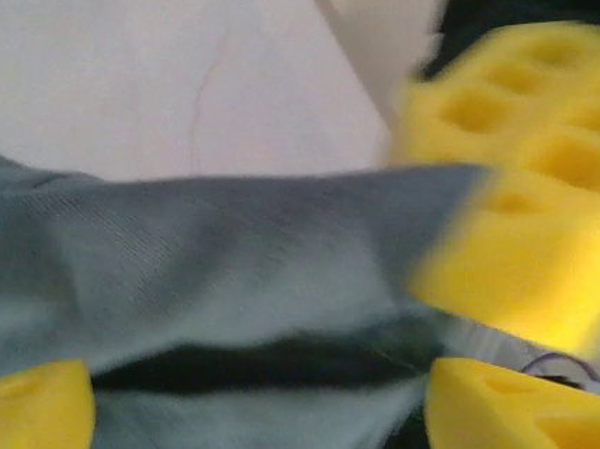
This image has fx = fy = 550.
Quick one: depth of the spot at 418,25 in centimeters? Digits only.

66.5

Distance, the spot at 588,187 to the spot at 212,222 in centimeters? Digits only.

6.2

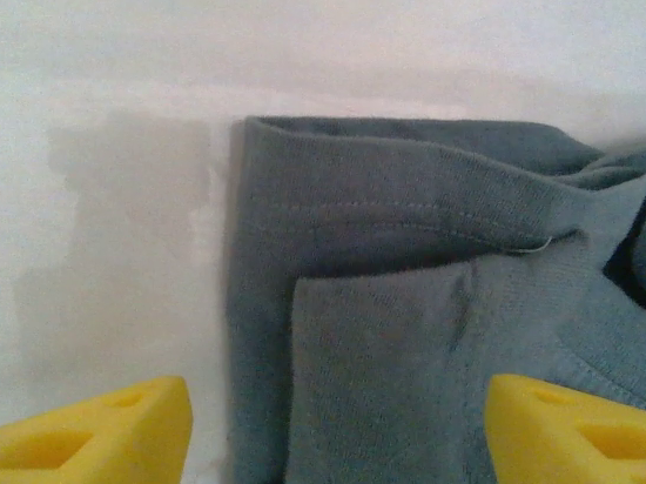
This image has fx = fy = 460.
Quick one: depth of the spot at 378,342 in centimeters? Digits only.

10.9

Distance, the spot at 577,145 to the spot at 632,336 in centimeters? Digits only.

6.3

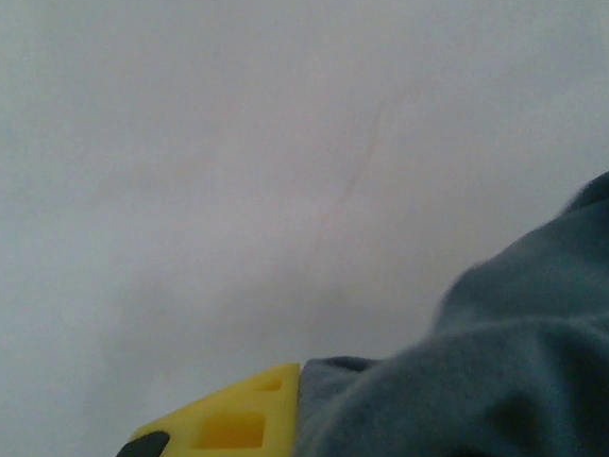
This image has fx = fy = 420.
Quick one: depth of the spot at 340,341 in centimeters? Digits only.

32.0

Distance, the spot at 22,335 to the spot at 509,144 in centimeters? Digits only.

43.6

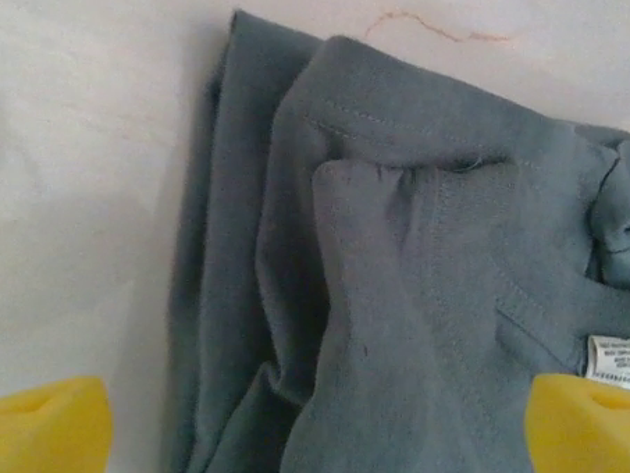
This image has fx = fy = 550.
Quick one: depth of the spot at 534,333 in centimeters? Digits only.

17.3

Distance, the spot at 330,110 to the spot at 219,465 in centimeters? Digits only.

10.3

